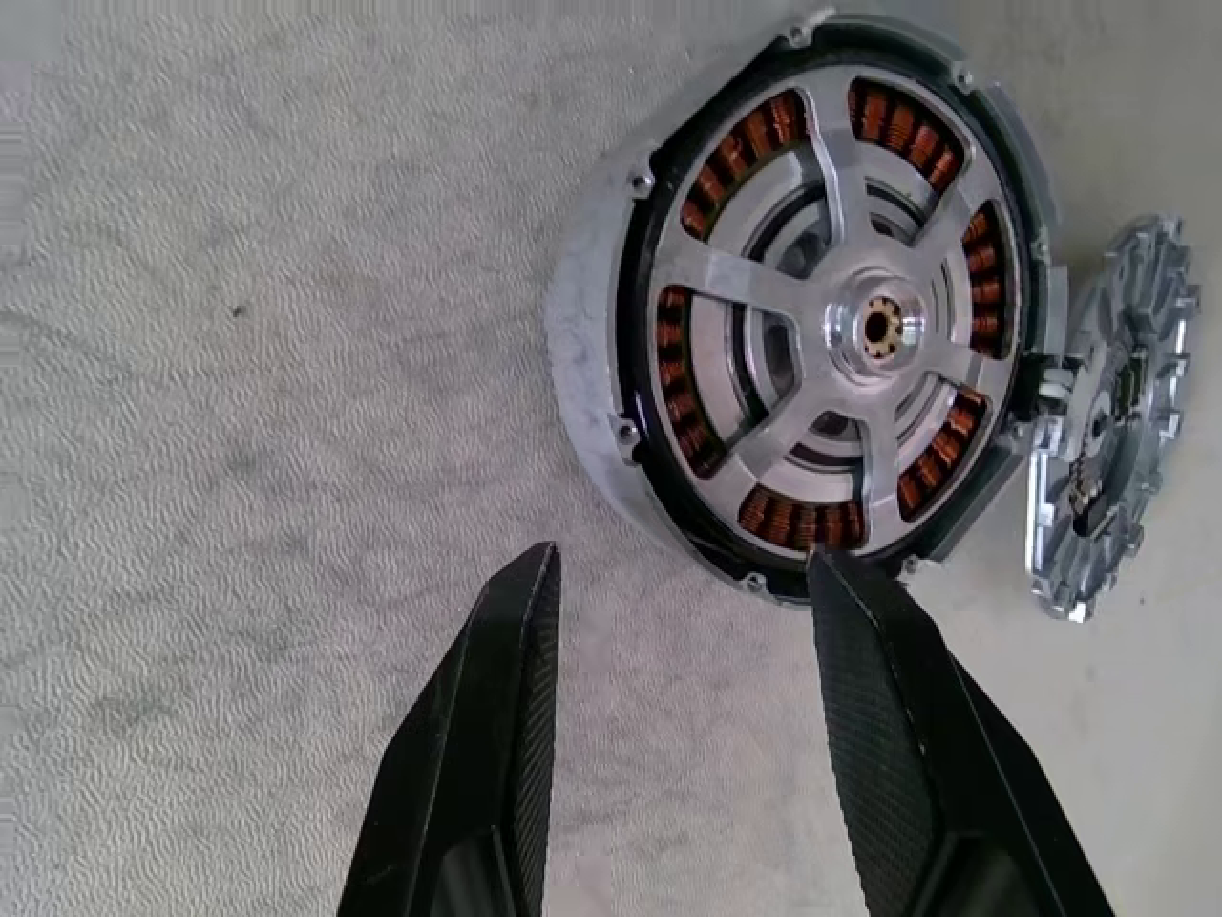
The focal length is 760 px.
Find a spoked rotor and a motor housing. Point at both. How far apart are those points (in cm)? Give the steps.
Spoked rotor: pixel (841, 325), depth ≈ 12.3 cm
Motor housing: pixel (589, 392), depth ≈ 11.4 cm
Difference in the image plane ≈ 4.2 cm
Depth difference = 12.3 − 11.4 = 0.9 cm
Straight-line distance = √(difference in the image plane² + depth difference²) = √(4.2² + 0.9²) = 4.3 cm
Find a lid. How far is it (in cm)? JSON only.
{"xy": [1108, 449], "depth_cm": 18.3}
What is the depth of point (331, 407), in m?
0.115
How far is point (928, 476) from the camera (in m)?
0.139
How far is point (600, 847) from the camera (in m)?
0.146
